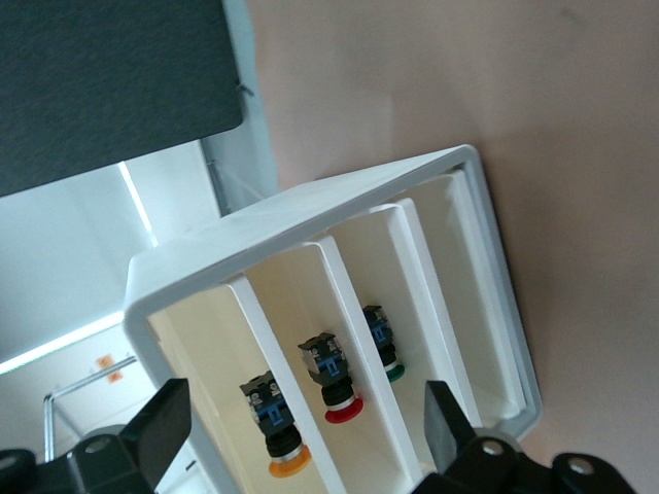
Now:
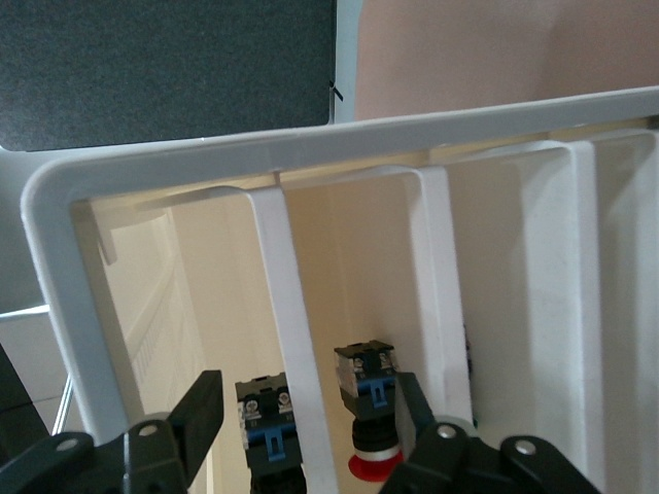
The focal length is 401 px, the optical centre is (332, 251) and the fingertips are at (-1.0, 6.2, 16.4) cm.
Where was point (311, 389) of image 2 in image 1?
[289, 376]
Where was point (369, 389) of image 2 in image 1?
[325, 366]
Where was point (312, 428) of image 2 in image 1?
[295, 400]
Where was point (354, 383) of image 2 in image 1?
[315, 364]
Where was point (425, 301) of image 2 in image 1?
[343, 308]
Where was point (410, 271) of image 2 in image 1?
[330, 292]
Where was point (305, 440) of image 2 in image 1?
[293, 408]
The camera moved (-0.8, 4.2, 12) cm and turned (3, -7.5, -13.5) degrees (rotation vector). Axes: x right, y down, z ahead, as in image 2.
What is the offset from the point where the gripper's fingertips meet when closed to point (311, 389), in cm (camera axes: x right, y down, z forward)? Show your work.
In image 1: (289, 376)
Lens distortion: small
Corrected for the turn = (289, 376) rotated by (-3, 7.5, 13.5) degrees = (310, 390)
Shift in x = 310 − 311 = -1 px, too small to triangulate
Depth ≈ 15.1 cm
Right of the camera = (x − centre x) × depth ÷ focal length = (311 − 332) × 15.1 ÷ 401 = -0.8 cm
Down from the camera = (y − centre y) × depth ÷ focal length = (389 − 251) × 15.1 ÷ 401 = 5.2 cm
Offset = (right, down, depth) − fingertips = (-0.8, 5.2, 15.1) − (-1.0, 6.2, 16.4) = (0.2, -1.0, -1.3) cm
If I closed now, would that point be between the fingertips? maybe
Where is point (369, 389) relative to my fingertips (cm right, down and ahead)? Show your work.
In image 1: (325, 366)
Lens distortion: small
Corrected for the turn = (325, 366) rotated by (-3, 7.5, 13.5) degrees = (348, 390)
Shift in x = 348 − 369 = -21 px
Pixels from centre = 348 − 332 = 16 px
Depth = (focal length × move right − pixels from centre × move ahead) ÷ shift = (401 × (-0.8) − 16 × 12) ÷ (-21) = (-320.8 − 192) ÷ (-21) = -512.8 ÷ (-21) = 24.4 cm
Right of the camera = (x − centre x) × depth ÷ focal length = (369 − 332) × 24.4 ÷ 401 = 2.3 cm
Down from the camera = (y − centre y) × depth ÷ focal length = (389 − 251) × 24.4 ÷ 401 = 8.4 cm
Offset = (right, down, depth) − fingertips = (2.3, 8.4, 24.4) − (-1.0, 6.2, 16.4) = (3.3, 2.2, 8.0) cm
If I closed now, would that point be between the fingertips? no
